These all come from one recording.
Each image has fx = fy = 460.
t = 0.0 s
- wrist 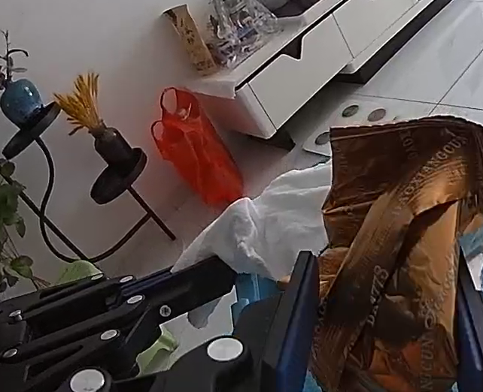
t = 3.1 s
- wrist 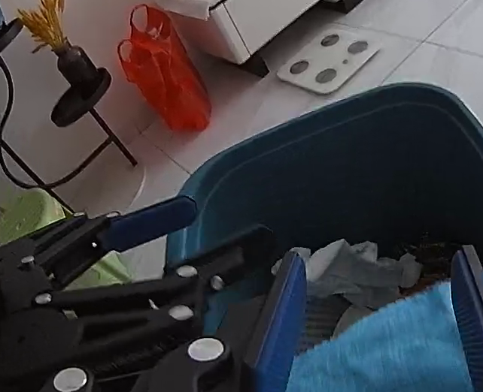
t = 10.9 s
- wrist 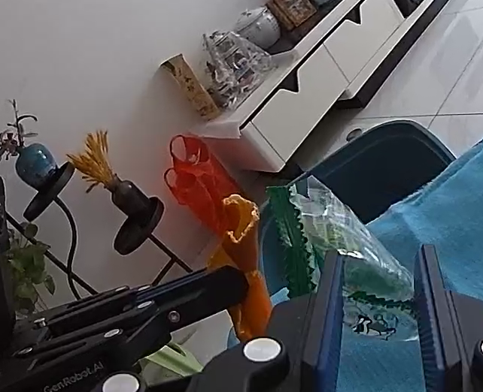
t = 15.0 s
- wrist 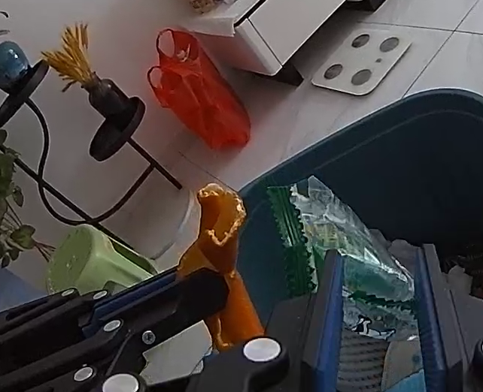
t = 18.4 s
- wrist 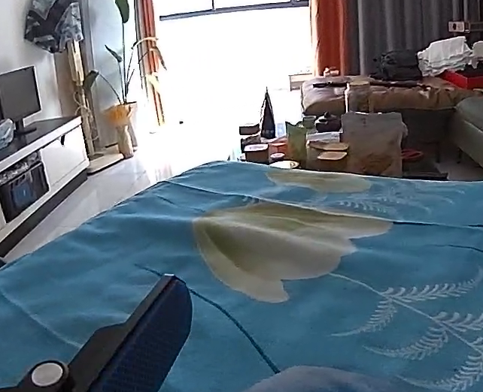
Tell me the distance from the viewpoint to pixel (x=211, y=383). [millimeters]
Maybe 233 mm.
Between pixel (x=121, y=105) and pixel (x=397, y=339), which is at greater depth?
Pixel (x=121, y=105) sits farther back.
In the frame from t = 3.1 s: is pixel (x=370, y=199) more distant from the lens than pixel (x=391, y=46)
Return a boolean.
False
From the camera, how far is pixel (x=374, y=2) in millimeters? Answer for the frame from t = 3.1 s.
I'd say 1595 mm.
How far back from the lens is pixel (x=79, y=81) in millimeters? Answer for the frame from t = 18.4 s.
Roughly 3129 mm.
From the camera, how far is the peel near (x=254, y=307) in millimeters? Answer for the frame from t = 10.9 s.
I'd estimate 223 mm.
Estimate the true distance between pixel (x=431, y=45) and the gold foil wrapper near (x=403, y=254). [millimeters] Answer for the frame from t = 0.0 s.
It's about 1910 mm.
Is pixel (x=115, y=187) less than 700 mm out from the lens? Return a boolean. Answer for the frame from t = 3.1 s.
False
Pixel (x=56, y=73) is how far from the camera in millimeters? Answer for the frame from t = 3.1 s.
1484 mm.
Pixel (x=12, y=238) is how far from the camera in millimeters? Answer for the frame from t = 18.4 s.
Its depth is about 2109 mm.
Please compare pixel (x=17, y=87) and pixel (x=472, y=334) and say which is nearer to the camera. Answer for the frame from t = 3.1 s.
It's pixel (x=472, y=334).
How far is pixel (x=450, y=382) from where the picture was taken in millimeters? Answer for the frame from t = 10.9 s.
Close to 66 mm.
